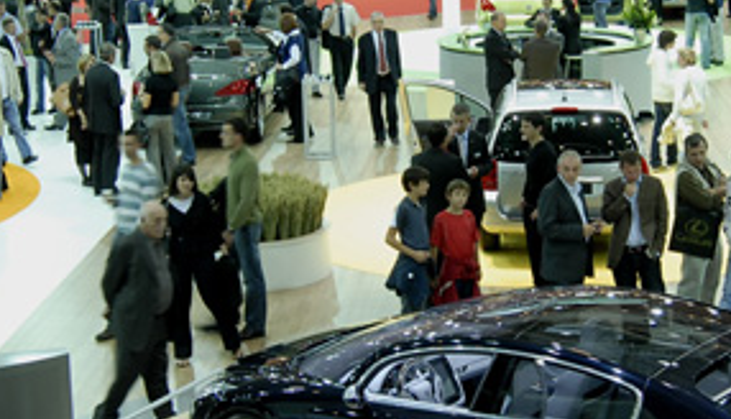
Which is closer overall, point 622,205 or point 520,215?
point 622,205

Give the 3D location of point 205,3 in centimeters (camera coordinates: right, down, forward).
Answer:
(-218, -282, 2307)

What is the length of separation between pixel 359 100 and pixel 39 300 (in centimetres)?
853

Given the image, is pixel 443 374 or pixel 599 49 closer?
pixel 443 374

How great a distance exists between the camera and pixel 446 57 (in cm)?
1897

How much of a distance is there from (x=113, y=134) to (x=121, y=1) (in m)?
8.40

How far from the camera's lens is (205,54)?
19107mm

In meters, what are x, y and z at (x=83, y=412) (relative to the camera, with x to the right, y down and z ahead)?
(-1.75, 1.27, 10.41)

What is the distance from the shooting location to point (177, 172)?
424 inches

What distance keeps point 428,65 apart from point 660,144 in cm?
758

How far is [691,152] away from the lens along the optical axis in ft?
35.5

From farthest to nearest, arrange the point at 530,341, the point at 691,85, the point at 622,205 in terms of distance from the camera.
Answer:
the point at 691,85, the point at 622,205, the point at 530,341

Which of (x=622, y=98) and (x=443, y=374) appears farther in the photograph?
(x=622, y=98)

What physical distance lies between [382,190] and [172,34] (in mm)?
3447

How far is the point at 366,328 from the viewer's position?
867 centimetres

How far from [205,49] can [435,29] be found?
9.01 m

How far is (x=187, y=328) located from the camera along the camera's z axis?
430 inches

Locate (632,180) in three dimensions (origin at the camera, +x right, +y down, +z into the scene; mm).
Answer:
(1730, -192, 10649)

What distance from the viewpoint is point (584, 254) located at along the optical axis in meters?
10.7

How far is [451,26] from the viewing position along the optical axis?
24.9 meters

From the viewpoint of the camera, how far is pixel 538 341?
7.47m

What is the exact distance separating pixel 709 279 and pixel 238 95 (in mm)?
8330

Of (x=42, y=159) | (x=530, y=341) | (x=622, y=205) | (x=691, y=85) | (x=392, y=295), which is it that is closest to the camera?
(x=530, y=341)
